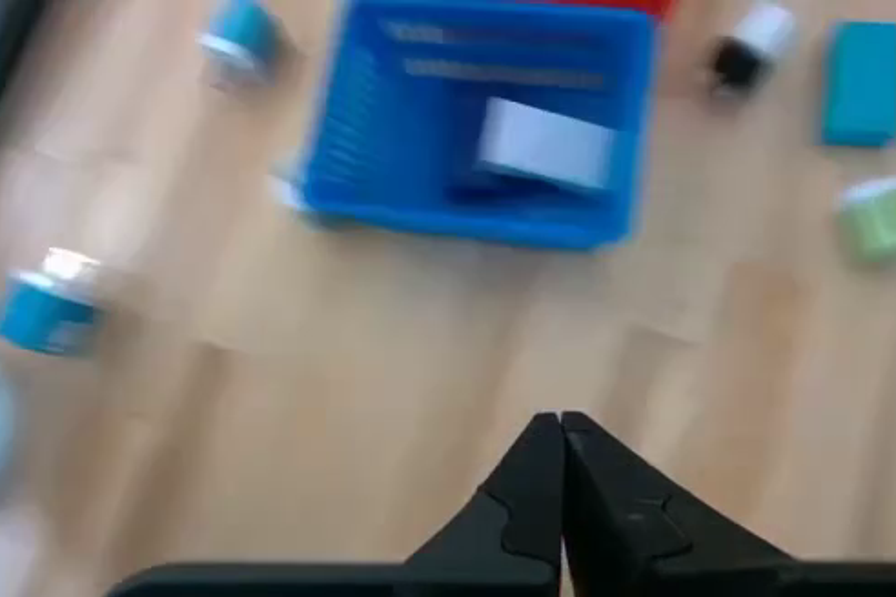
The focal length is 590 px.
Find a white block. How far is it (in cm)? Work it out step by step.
Position in the image: (539, 144)
Edge pixels: (483, 131), (608, 158)
Size in pixels = sqrt((608 - 483)^2 + (158 - 131)^2) = 128 px
Real size ≈ 6.5 cm
Depth = focal length * real size / size in pixels = 590 * 6.5 / 128 = 30.0 cm
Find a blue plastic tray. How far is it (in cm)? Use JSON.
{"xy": [434, 57], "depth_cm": 32.0}
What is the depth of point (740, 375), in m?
0.30
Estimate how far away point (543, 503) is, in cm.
7.0
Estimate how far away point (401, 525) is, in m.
0.30
